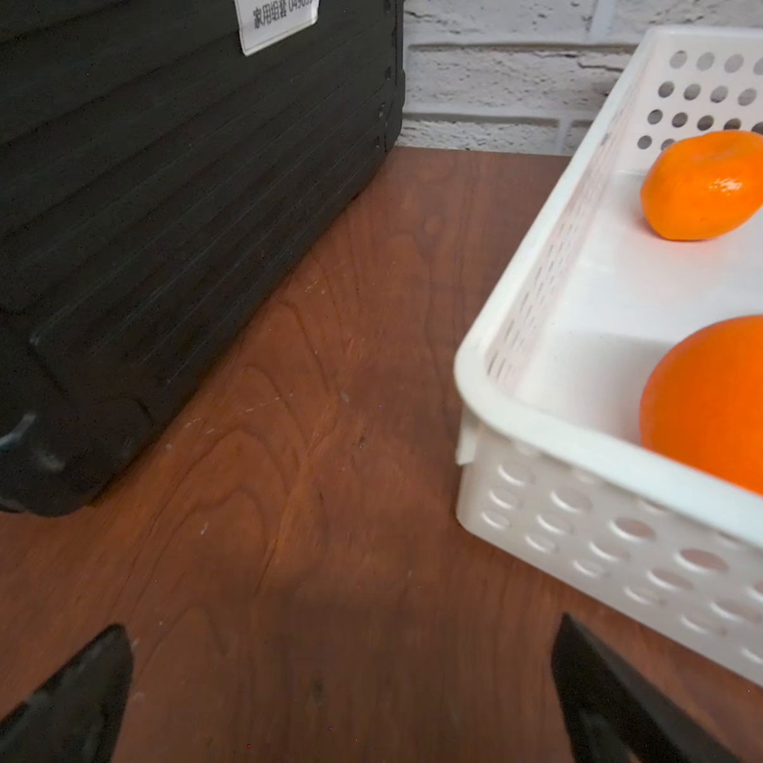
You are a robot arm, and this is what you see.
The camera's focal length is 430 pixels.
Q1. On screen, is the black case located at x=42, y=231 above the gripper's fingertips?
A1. yes

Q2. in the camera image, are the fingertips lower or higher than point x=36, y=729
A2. higher

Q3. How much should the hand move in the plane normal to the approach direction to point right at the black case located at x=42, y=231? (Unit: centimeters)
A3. 8.8 centimeters left and 7.1 centimeters up

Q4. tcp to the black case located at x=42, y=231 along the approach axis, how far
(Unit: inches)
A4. 2.7 inches

